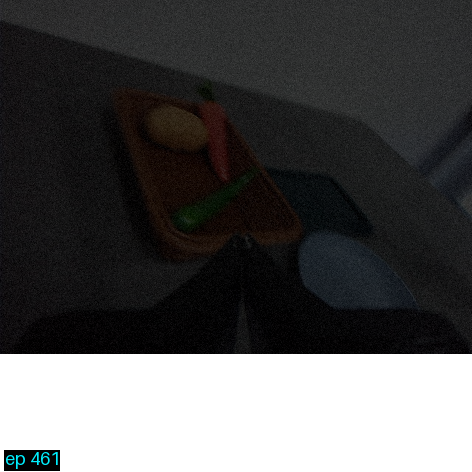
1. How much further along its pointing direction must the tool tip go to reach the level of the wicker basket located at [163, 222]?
17.1 cm.
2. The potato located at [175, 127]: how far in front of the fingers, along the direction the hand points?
35.3 cm.
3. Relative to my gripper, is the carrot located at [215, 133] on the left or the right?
Left.
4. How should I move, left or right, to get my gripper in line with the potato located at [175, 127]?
Left.
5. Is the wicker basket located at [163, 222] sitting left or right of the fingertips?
Left.
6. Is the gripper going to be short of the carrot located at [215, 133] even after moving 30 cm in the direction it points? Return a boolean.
True
